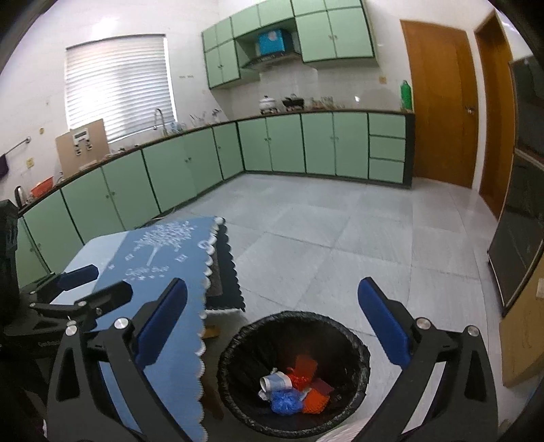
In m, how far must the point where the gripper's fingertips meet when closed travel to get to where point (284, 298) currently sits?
0.870

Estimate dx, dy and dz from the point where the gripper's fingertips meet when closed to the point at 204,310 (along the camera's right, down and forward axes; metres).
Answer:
(-0.120, 0.116, 0.198)

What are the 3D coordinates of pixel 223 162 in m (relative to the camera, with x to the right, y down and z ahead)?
(-0.611, -0.746, 2.464)

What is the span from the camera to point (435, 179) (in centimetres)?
191.3

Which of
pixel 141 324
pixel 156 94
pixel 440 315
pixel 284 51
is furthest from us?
pixel 156 94

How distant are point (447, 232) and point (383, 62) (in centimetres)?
195.7

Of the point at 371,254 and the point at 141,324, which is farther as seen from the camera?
the point at 371,254

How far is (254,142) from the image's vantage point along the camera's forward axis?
2.506 meters

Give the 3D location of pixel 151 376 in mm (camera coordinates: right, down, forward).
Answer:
(-177, 225, 202)

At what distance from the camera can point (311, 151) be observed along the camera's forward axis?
2.167 metres

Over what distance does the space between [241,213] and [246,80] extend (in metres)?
2.017

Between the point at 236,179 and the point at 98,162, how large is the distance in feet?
5.724

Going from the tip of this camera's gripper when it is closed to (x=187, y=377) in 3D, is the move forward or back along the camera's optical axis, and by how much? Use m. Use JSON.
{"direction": "forward", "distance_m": 0.084}

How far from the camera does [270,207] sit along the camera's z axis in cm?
180.5

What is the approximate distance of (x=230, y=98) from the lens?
2904 millimetres

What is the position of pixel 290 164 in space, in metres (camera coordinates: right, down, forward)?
(0.212, -0.687, 2.394)

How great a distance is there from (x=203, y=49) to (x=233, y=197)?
94.72 inches

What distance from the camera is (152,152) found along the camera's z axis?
1.666m

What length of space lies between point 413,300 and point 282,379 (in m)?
0.691

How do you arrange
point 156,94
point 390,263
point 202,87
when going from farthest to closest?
point 202,87, point 156,94, point 390,263

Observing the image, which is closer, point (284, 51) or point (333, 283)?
point (333, 283)

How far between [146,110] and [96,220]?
4.718 ft

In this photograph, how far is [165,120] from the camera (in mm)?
2144

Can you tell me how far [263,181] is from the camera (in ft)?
7.940

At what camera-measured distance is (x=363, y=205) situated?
1603 mm

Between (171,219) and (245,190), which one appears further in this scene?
(245,190)

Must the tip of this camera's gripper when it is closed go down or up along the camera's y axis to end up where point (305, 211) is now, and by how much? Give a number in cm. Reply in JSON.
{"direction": "up", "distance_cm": 12.3}
